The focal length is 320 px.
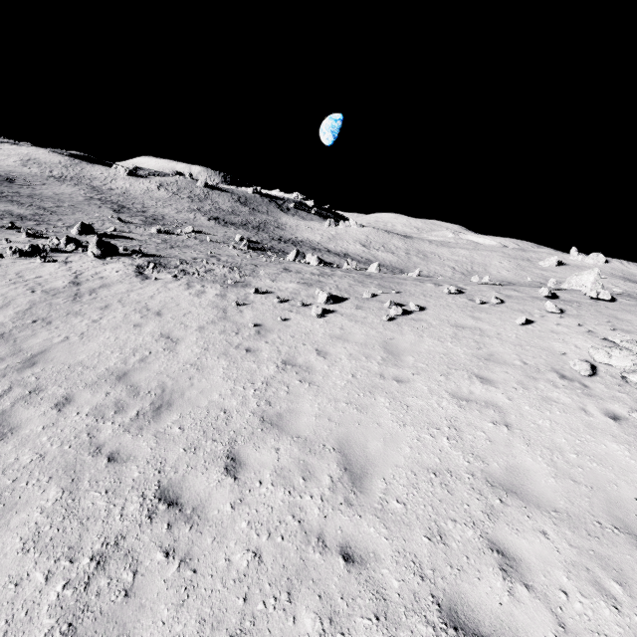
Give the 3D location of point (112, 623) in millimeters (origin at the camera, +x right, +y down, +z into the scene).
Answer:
(-2225, 3302, 3447)

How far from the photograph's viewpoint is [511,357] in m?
8.63

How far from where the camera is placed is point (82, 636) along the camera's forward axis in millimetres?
3342

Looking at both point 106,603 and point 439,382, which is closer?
point 106,603

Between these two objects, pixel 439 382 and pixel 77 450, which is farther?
pixel 439 382

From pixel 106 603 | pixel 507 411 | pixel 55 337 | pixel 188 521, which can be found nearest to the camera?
pixel 106 603

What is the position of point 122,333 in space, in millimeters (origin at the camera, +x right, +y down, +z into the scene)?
(-5954, 470, 9695)

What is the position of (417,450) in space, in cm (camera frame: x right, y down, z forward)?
(180, 240, 580)

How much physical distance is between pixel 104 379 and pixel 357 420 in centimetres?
596

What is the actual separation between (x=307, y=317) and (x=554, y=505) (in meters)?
8.43

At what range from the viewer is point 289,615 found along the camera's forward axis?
3590mm

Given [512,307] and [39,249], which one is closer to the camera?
[512,307]

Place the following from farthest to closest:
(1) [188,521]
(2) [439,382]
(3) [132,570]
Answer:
1. (2) [439,382]
2. (1) [188,521]
3. (3) [132,570]

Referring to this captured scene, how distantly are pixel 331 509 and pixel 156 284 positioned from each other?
13693 millimetres

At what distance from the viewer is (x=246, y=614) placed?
3576 millimetres

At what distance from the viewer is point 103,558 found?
4.02 meters

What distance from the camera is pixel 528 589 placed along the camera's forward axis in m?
3.87

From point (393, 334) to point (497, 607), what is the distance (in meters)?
7.04

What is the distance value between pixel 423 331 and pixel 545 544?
6577 mm

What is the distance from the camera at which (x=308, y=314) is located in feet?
39.2

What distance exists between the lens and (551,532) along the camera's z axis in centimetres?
446

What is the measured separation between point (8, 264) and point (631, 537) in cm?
2431

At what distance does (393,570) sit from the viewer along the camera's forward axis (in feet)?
13.2
